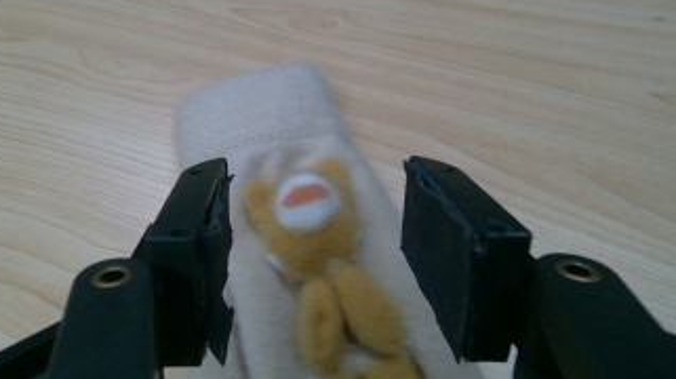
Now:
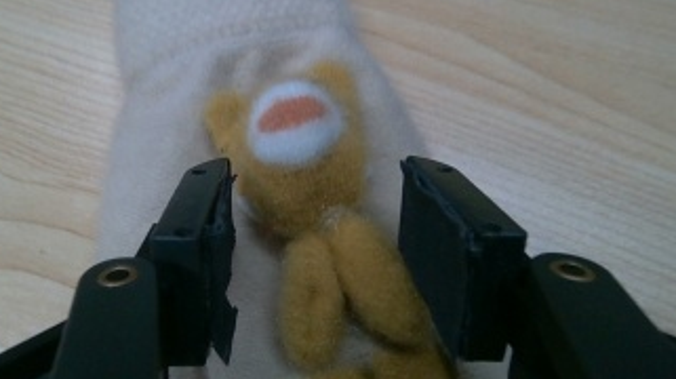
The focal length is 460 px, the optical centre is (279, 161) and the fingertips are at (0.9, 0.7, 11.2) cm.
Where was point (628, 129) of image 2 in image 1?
[551, 203]
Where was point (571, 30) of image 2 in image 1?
[508, 131]
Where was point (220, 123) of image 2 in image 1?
[254, 202]
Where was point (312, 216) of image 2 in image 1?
[319, 265]
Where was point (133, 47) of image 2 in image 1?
[190, 150]
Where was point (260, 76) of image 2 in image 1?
[281, 170]
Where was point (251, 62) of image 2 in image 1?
[275, 160]
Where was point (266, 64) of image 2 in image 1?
[285, 161]
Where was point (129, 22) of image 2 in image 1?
[186, 133]
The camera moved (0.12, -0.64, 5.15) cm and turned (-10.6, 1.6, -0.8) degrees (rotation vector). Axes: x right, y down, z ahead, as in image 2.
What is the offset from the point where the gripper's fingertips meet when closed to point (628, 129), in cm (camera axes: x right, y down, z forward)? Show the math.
Same point in image 1: (551, 203)
Lens distortion: small
Without the rotation = (551, 203) rotated by (10.6, -1.6, 0.8) degrees = (534, 121)
Shift in x = 534 - 628 = -94 px
Pixels from centre = 534 - 279 = 255 px
Depth = (focal length * move right - pixels from centre * move ahead) / shift = (460 * 0.12 - 255 * 5.15) / (-94) = (55.2 - 1313.25) / (-94) = -1258.05 / (-94) = 13.4 cm
Right of the camera = (x - centre x) * depth / focal length = (628 - 279) * 13.4 / 460 = 10.2 cm
Down from the camera = (y - centre y) * depth / focal length = (129 - 161) * 13.4 / 460 = -0.9 cm
From the fingertips = (right, down, depth) - fingertips = (10.2, -0.9, 13.4) - (0.9, 0.7, 11.2) = (9.3, -1.6, 2.2) cm
Between the fingers? no
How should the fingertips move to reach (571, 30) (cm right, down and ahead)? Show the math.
Same point in image 1: (508, 131)
Lens distortion: small
Without the rotation = (508, 131) rotated by (10.6, -1.6, 0.8) degrees = (500, 48)
Shift in x = 500 - 571 = -71 px
Pixels from centre = 500 - 279 = 221 px
Depth = (focal length * move right - pixels from centre * move ahead) / shift = (460 * 0.12 - 221 * 5.15) / (-71) = (55.2 - 1138.15) / (-71) = -1082.95 / (-71) = 15.3 cm
Right of the camera ~ 9.9 cm
Down from the camera ~ -4.4 cm
From the fingertips = (right, down, depth) - fingertips = (9.9, -4.4, 15.3) - (0.9, 0.7, 11.2) = (9.0, -5.1, 4.1) cm
Between the fingers? no
